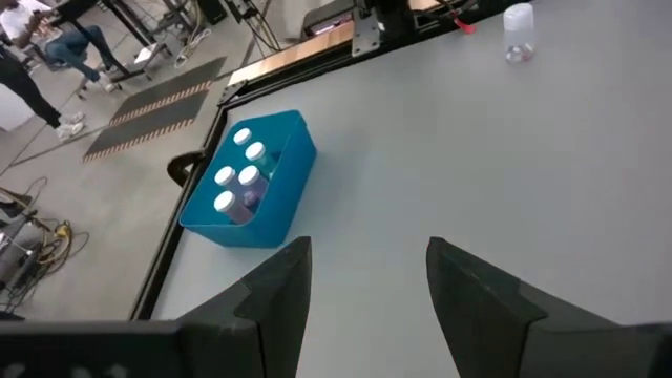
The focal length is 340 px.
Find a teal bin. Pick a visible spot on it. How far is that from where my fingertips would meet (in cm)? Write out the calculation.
Where the fingertips would meet: at (370, 251), depth ≈ 11.0 cm
Teal bin: at (278, 129), depth ≈ 49.5 cm
Ahead = object depth - fingertip depth = 49.5 - 11.0 = 38.5 cm
Right of the fingertips ≈ -9.8 cm
Down from the fingertips ≈ -11.0 cm
Distance = √(ahead² + right² + down²) = √(38.5² + (-9.8)² + (-11.0)²) = 41.2 cm
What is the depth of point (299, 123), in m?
0.461
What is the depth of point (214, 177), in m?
0.480
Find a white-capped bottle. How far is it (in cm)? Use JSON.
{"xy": [526, 42], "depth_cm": 41.8}
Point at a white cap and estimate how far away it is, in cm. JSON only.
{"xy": [248, 176], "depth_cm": 43.2}
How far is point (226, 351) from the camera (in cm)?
4.5
